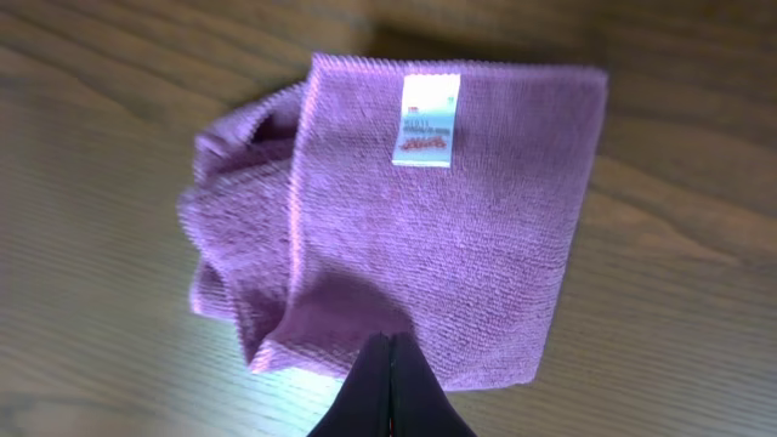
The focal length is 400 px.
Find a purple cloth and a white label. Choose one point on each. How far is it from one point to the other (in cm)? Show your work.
Purple cloth: at (357, 247), depth ~ 16.4 cm
White label: at (430, 91), depth ~ 15.2 cm
Gap across the image ~ 6.7 cm
Depth gap = 16.4 - 15.2 = 1.2 cm
Total distance = sqrt(gap across the image**2 + depth gap**2) = sqrt(6.7**2 + 1.2**2) = 6.8 cm
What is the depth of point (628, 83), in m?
0.16
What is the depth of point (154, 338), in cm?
22.6
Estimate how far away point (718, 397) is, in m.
0.19
